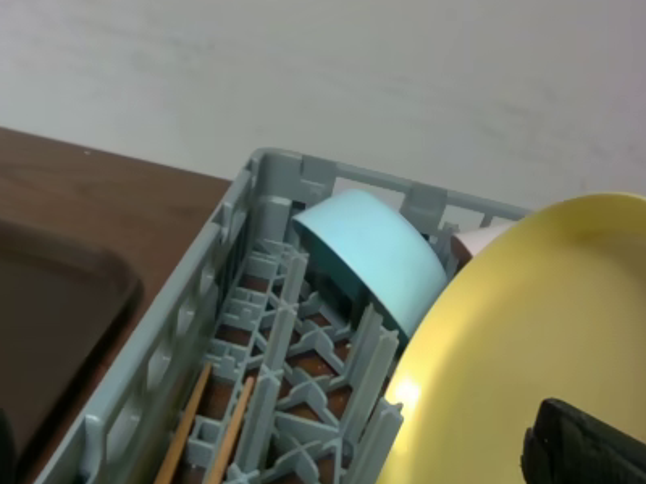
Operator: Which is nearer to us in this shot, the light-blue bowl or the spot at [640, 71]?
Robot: The light-blue bowl
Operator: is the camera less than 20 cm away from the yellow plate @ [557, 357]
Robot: No
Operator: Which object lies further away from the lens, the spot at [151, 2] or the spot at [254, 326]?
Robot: The spot at [151, 2]
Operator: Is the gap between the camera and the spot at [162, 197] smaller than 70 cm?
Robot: Yes
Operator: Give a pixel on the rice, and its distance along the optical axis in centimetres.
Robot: Not in the image
